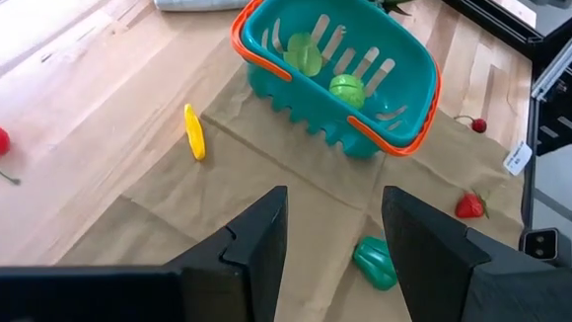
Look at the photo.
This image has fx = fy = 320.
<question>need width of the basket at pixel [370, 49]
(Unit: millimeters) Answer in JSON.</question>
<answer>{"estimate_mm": 164}</answer>
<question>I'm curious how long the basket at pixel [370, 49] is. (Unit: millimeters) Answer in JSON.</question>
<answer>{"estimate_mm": 242}</answer>
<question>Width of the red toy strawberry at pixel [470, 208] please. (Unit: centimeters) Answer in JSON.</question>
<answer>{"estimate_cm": 3.6}</answer>
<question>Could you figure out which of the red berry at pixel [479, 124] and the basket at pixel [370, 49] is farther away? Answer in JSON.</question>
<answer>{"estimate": "red berry"}</answer>
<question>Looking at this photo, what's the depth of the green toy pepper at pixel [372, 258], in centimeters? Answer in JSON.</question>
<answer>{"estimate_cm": 33.4}</answer>
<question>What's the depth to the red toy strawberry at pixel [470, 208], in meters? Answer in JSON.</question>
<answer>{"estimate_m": 0.412}</answer>
